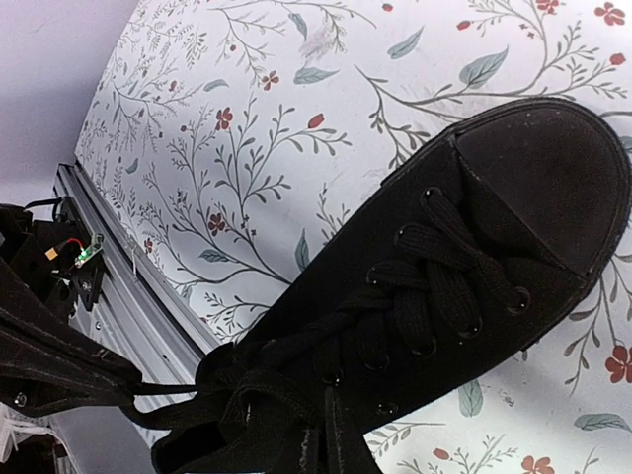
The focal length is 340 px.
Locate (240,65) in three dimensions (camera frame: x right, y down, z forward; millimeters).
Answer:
(-58, -127, 227)

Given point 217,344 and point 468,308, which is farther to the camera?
point 217,344

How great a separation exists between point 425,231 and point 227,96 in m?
0.191

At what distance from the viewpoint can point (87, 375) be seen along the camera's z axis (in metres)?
0.083

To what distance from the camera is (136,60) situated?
1.099 feet

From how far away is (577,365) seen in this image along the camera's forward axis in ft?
0.351

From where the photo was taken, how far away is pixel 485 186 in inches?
3.92

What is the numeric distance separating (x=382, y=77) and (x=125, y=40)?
0.417 metres

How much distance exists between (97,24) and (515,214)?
62.8 centimetres

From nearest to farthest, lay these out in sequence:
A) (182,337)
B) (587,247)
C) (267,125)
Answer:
1. (587,247)
2. (267,125)
3. (182,337)

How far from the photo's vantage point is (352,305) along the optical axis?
0.107 m

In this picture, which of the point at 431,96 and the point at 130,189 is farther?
the point at 130,189

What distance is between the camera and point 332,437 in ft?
0.226

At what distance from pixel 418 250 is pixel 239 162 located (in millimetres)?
149

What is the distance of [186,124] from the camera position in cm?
25.5

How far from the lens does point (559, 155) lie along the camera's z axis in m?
0.087

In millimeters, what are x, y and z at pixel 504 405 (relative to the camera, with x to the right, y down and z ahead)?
(84, 76, 122)

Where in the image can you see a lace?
[166,388]
